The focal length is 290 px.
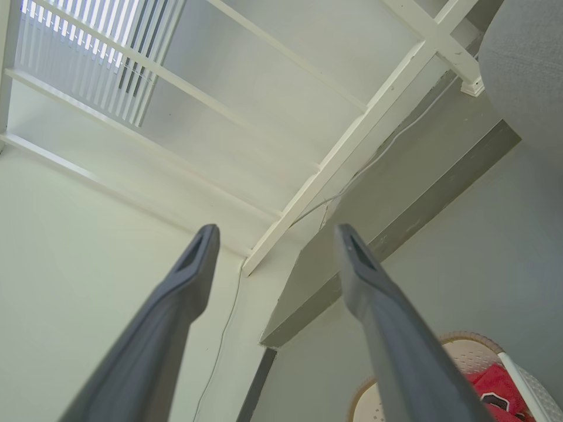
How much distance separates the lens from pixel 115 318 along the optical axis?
832mm

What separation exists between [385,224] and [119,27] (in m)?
0.863

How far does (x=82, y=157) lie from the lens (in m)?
0.834

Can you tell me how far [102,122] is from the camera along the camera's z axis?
2.354 ft

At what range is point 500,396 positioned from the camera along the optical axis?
387 mm

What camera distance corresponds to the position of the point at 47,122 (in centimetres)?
80.2

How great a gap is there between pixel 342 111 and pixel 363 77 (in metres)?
0.116

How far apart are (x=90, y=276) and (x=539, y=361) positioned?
3.349 feet

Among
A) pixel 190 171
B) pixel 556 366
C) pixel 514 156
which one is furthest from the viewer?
pixel 190 171

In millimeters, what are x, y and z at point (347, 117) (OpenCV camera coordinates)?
(217, -309, 955)

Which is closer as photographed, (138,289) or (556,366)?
(556,366)

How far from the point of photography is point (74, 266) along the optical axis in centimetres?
80.1

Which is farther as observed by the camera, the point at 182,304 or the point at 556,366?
the point at 556,366

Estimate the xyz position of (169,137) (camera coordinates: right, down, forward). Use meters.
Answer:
(-0.387, -0.254, 0.964)

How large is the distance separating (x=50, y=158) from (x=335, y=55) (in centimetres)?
89.2

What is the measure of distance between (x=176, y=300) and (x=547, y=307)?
56.3 cm

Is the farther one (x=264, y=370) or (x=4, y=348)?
(x=264, y=370)

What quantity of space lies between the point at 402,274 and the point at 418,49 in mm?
508

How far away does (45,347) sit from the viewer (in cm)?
74.7

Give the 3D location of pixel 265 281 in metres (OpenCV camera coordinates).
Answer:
(-0.057, 0.255, 1.036)

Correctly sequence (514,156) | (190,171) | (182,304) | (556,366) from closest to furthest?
(182,304) → (556,366) → (514,156) → (190,171)

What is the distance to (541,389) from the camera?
13.34 inches

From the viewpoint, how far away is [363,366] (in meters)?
0.668
